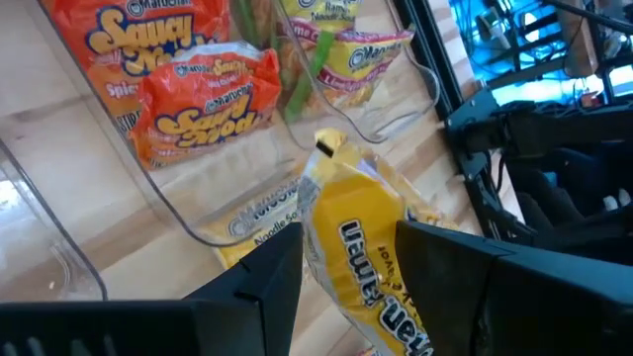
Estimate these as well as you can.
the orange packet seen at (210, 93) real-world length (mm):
124
